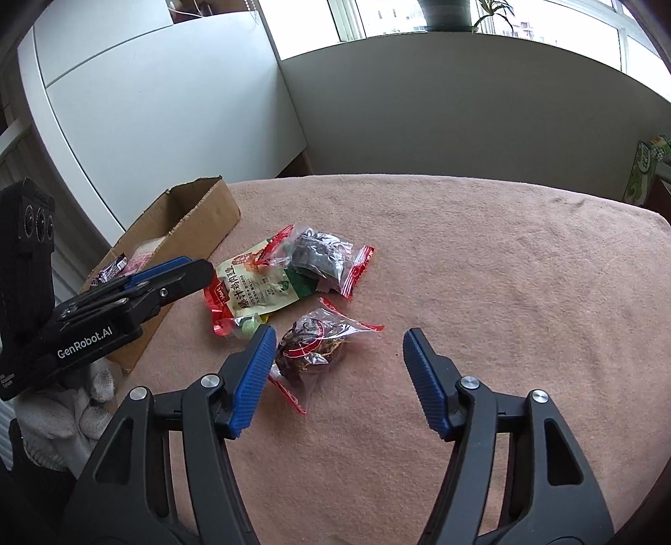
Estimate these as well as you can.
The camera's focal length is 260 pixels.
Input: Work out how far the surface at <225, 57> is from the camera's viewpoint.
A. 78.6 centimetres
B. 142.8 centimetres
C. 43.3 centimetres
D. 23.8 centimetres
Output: C
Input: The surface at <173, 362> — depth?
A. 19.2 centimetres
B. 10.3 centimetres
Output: A
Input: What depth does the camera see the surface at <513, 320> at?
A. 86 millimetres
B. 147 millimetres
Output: B
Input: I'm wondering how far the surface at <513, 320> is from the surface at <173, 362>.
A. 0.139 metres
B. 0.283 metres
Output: B
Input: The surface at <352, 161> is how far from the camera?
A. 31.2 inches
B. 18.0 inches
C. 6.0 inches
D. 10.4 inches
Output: A
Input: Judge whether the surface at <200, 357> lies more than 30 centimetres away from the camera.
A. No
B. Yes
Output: A
